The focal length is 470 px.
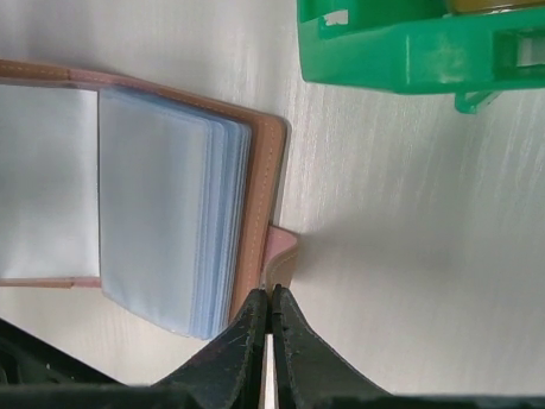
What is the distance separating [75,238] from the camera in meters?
0.215

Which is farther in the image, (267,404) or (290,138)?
(290,138)

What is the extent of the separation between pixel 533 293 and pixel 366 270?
55 millimetres

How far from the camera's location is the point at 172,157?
0.181m

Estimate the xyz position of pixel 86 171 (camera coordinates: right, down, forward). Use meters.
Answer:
(-0.081, -0.014, 0.206)

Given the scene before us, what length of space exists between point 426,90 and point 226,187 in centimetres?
11.2

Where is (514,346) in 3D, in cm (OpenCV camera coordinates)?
(8.0, 4.7, 14.8)

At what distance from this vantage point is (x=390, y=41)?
74 millimetres

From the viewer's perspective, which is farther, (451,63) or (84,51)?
(84,51)

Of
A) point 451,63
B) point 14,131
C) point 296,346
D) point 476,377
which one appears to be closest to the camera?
point 451,63

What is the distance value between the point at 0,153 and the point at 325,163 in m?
0.132

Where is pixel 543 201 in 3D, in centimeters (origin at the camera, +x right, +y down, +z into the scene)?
(7.9, -0.1, 13.4)

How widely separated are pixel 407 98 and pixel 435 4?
0.090ft

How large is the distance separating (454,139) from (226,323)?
4.66 inches

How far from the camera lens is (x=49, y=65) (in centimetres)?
19.2

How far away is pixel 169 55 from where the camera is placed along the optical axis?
18.7 cm

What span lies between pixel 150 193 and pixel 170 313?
54 millimetres

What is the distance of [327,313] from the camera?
0.182 meters

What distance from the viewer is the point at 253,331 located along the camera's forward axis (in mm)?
103

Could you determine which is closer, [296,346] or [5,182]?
[296,346]

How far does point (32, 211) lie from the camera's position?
20.4 cm

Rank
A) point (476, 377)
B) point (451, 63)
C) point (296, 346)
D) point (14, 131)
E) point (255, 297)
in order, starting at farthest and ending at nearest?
point (14, 131)
point (476, 377)
point (255, 297)
point (296, 346)
point (451, 63)

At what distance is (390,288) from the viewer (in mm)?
166
